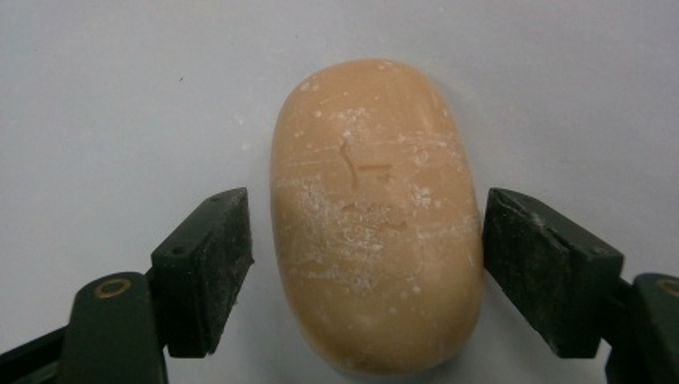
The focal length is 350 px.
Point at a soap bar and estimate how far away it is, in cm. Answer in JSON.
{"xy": [375, 213], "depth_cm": 7.5}
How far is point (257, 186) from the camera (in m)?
0.125
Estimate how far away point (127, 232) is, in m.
0.129
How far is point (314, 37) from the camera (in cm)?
13.2
